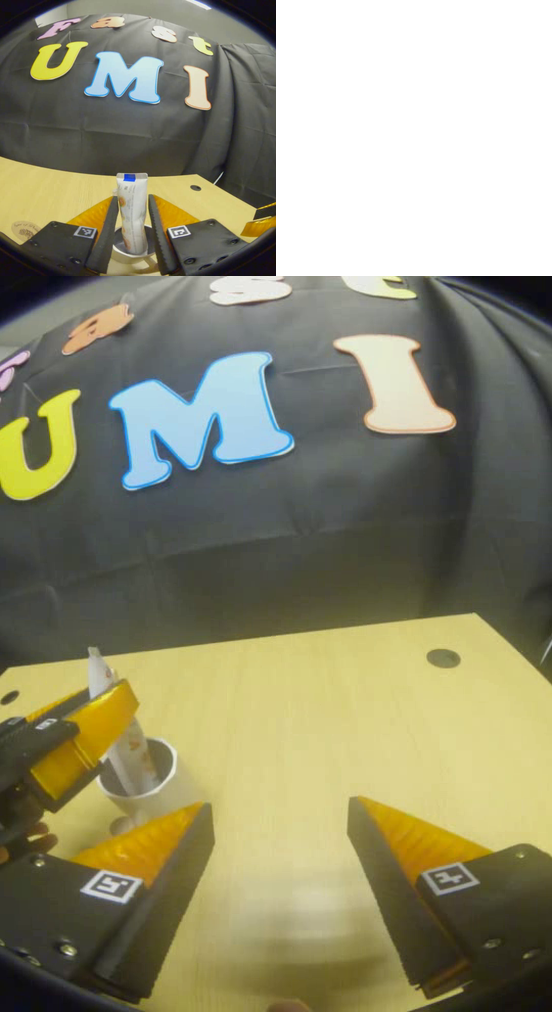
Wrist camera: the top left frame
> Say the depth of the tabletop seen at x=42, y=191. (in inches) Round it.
11 inches
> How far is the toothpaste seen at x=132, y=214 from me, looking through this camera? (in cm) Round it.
11 centimeters
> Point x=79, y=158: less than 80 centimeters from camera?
Yep
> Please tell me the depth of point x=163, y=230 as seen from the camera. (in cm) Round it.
7 centimeters
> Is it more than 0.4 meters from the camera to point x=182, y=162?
Yep
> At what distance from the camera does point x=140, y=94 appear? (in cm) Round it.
66 centimeters
